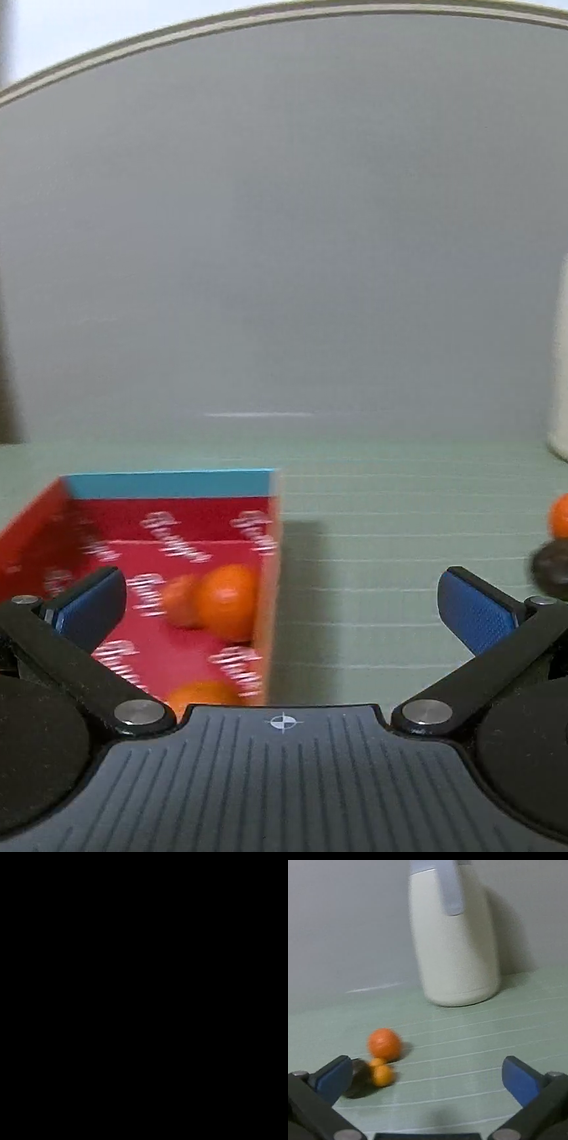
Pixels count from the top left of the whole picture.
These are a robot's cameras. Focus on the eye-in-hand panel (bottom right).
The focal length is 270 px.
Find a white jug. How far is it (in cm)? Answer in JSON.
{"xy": [453, 930], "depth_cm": 37.4}
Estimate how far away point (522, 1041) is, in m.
0.292
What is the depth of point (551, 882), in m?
0.466
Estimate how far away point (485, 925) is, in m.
0.391
